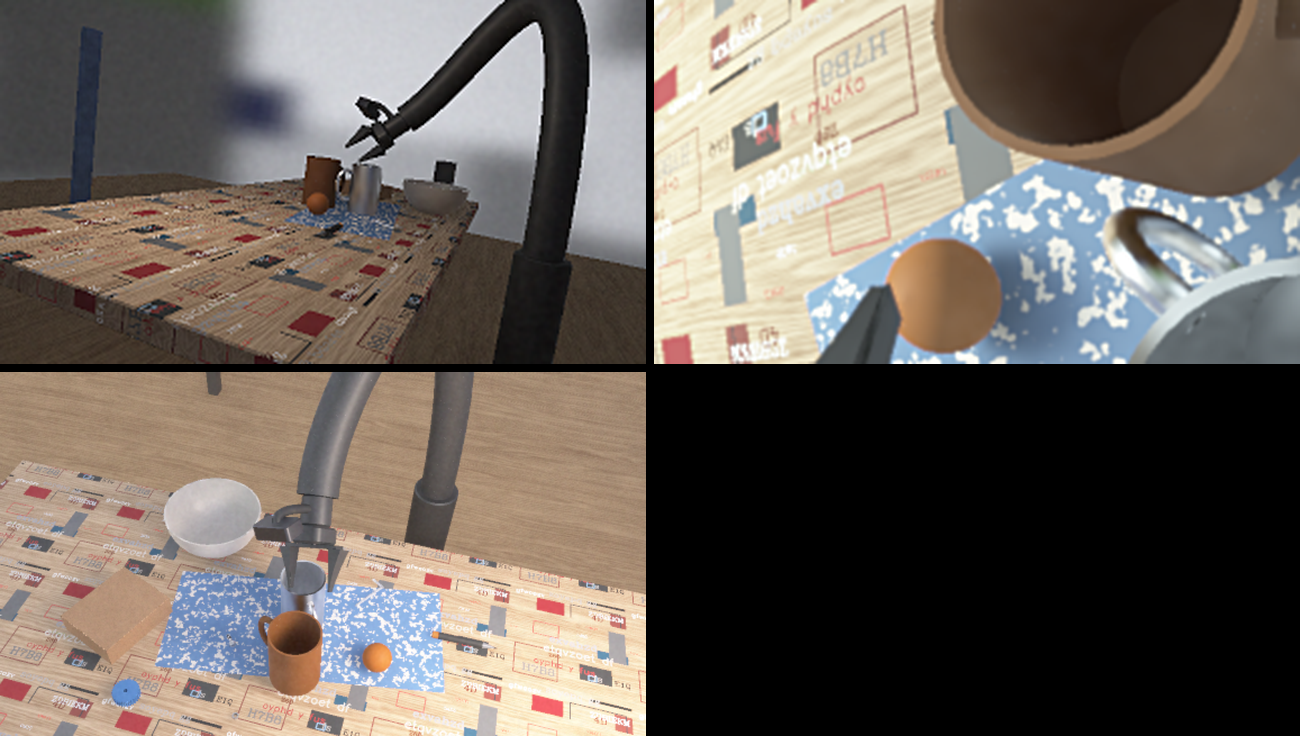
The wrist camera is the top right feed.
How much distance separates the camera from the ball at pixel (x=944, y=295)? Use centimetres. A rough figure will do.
Roughly 24 cm.
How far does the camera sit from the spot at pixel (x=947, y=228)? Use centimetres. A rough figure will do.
Close to 29 cm.
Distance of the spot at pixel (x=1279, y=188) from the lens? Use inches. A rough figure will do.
The depth is 8 in.
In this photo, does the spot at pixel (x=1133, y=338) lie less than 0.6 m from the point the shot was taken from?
Yes.
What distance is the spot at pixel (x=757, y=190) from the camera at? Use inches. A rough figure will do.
The depth is 15 in.
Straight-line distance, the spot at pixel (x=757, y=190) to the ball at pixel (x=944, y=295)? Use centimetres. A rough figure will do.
Straight line: 19 cm.
